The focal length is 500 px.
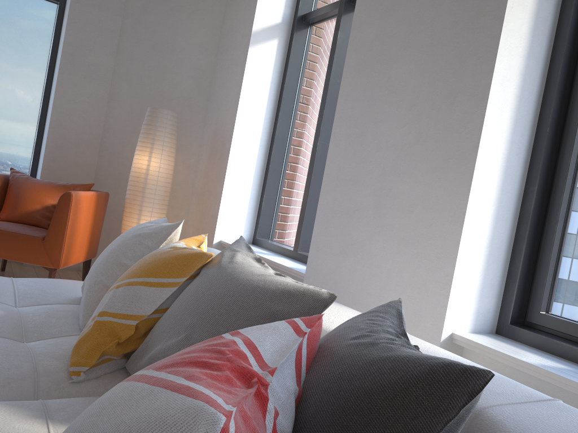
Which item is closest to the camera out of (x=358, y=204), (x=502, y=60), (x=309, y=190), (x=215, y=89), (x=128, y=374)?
(x=128, y=374)

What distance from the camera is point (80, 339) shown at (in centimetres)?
142

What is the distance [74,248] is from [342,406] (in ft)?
10.8

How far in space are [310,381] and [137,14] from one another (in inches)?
183

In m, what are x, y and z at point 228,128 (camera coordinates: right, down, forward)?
(-0.48, -0.71, 4.00)

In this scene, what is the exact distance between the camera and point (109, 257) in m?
1.85

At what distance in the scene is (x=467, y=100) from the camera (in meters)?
2.04

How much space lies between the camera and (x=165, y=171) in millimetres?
4058

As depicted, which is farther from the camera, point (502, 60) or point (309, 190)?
point (309, 190)

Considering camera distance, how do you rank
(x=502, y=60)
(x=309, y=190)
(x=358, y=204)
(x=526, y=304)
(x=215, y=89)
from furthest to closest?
(x=215, y=89), (x=309, y=190), (x=358, y=204), (x=526, y=304), (x=502, y=60)

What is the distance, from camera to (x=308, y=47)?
404 cm

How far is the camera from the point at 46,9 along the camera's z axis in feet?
15.5

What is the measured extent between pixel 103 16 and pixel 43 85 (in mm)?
905

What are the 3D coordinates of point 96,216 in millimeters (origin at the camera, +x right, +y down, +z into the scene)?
(-1504, 2, 3904)

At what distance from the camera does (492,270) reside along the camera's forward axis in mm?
2102

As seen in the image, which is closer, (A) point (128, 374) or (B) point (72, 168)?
(A) point (128, 374)

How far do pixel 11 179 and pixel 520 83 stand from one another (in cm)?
360

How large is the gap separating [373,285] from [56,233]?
2.24 meters

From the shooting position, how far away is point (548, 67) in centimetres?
213

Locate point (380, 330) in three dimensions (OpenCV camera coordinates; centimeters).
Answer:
(15, 19, 83)

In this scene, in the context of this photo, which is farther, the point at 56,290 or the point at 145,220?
the point at 145,220

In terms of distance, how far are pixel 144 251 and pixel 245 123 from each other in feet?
7.56

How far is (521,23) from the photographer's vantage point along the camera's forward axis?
2003 millimetres
